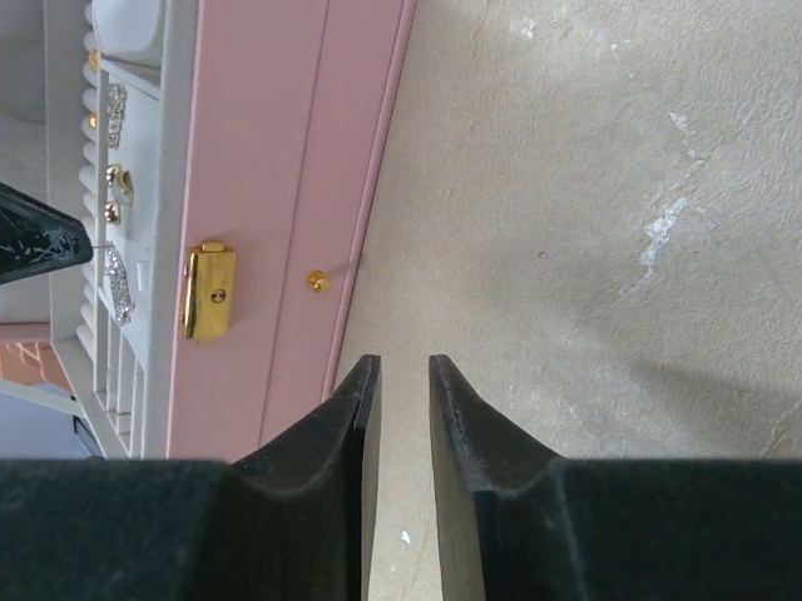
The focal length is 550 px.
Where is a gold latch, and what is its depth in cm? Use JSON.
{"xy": [209, 257], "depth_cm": 18.3}
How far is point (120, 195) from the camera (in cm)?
22.4
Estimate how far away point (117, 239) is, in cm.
23.9
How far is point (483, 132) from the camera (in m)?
0.18
